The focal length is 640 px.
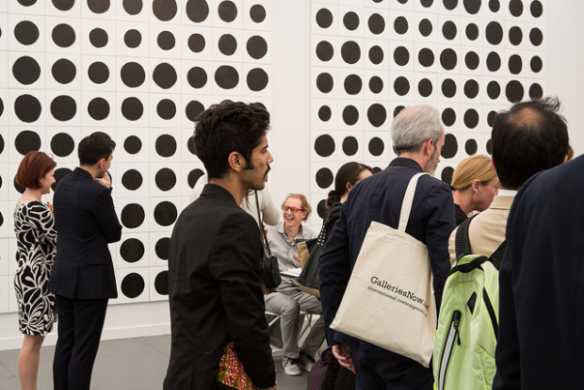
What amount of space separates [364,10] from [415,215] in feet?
17.2

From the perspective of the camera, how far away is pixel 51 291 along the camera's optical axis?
389 centimetres

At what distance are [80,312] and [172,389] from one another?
2.18 m

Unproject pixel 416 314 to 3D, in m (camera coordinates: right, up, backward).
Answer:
(0.44, -0.42, -2.27)

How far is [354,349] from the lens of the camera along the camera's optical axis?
2.50m

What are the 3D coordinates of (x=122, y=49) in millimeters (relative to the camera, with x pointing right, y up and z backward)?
(-1645, 1416, -6211)

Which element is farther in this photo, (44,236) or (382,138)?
(382,138)

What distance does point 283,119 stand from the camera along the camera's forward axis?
679 cm

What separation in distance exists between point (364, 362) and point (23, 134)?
4.61 m

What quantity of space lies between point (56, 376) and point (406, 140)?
2696mm

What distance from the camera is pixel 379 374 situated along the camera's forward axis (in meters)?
2.37

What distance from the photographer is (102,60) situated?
616 cm

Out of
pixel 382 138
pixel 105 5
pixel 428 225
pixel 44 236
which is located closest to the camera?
pixel 428 225

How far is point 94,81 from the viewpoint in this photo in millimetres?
6133

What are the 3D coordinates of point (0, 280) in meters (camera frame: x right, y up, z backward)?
(-2.65, -0.78, -5.81)

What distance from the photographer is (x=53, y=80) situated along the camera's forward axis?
6.02 m

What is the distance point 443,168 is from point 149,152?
11.3ft

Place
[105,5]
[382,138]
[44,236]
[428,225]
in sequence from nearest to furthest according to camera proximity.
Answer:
[428,225] < [44,236] < [105,5] < [382,138]

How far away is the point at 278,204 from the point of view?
6695mm

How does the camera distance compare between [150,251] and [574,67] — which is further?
[574,67]

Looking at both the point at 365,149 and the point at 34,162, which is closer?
the point at 34,162

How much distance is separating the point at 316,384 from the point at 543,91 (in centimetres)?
578

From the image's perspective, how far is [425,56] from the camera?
7.42 meters
